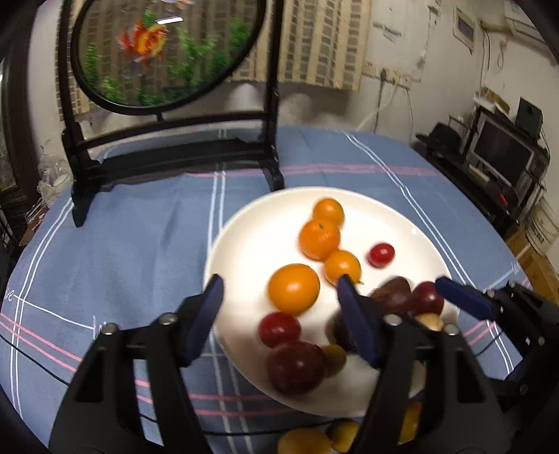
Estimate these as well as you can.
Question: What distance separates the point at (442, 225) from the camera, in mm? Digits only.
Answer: 272

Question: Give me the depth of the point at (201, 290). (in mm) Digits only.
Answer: 186

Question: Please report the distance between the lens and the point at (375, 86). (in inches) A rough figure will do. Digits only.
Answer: 33

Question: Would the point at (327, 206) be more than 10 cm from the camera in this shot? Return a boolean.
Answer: true

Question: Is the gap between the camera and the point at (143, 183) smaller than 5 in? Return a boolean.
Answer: false

